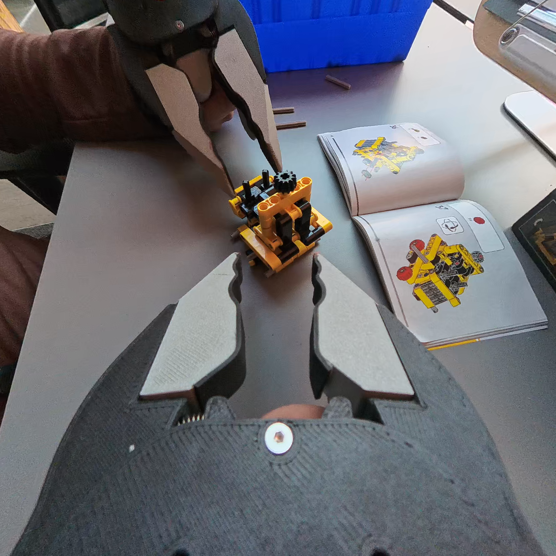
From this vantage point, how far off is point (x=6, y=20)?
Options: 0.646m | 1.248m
0.646m

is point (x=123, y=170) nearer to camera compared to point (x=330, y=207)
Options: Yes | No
No

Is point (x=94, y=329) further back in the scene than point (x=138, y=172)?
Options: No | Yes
No

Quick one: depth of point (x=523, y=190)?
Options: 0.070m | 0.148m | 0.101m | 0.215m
0.215m

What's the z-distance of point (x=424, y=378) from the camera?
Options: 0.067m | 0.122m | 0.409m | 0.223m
0.067m

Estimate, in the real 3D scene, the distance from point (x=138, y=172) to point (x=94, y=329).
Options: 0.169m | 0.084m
0.169m

